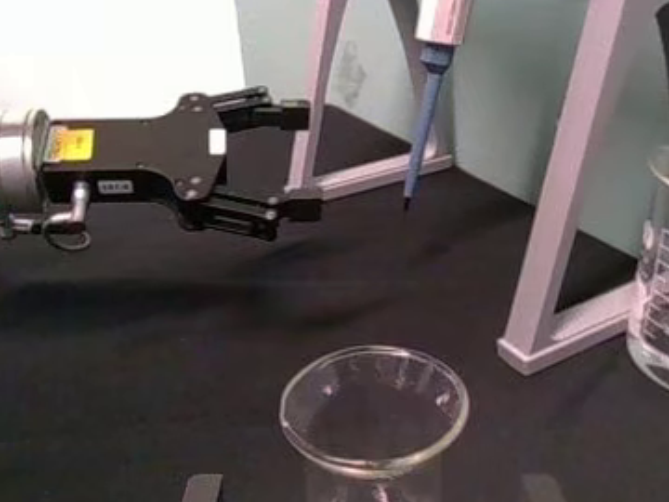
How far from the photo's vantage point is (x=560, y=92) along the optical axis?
0.550 meters

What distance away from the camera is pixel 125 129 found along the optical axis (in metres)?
0.402

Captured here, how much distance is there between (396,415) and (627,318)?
0.286 meters

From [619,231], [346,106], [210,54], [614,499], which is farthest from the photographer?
[210,54]

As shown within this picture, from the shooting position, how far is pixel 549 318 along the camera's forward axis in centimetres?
40.7

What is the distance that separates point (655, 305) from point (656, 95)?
16.1 cm

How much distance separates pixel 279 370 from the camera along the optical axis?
42.5cm

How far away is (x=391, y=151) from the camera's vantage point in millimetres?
741

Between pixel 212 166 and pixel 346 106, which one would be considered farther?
pixel 346 106

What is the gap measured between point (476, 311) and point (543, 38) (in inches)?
8.83

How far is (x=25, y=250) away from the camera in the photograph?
0.578m

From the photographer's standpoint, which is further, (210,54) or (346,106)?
(210,54)

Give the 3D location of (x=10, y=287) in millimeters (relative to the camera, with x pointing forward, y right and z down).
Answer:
(529, -235, 26)

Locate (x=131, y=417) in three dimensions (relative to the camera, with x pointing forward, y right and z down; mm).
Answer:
(396, -110, 90)

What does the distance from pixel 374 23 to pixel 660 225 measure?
1.540 feet

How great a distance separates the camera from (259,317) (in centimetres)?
47.6

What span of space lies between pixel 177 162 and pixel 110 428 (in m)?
0.146

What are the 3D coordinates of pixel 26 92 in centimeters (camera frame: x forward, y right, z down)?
(101.4, -42.5, -22.0)

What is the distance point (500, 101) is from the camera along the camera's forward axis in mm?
613

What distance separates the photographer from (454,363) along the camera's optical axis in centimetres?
42.5

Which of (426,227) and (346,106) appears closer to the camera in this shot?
(426,227)

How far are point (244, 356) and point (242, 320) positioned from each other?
0.038 meters

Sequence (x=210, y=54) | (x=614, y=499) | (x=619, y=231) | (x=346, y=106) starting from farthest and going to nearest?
(x=210, y=54)
(x=346, y=106)
(x=619, y=231)
(x=614, y=499)
